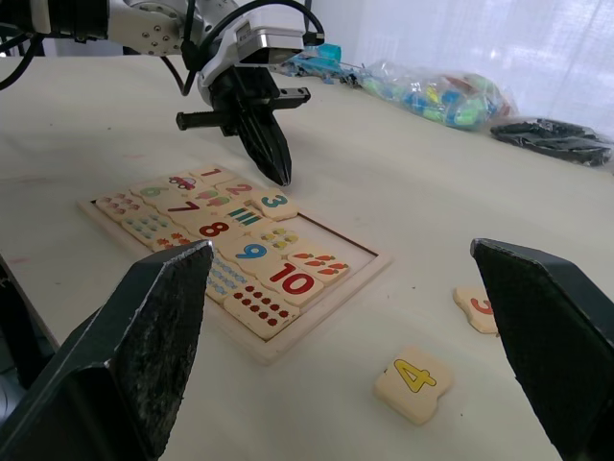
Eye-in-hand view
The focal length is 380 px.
(1) Depth reading at point 460,93? No need to be exact.
Solution: Roughly 64 centimetres
(2) how far is point 344,61 from point 170,172 in real life
No need to be exact.
Solution: Roughly 94 centimetres
(3) delta depth point 235,15 vs point 409,279? No need to be exact.
Solution: Roughly 4 centimetres
(4) Which of these is closer to the viewer: point 169,358 or point 344,61?
Solution: Point 169,358
(5) Please report the distance between the lens and point 170,172. No need to be exact.
Solution: Roughly 35 centimetres
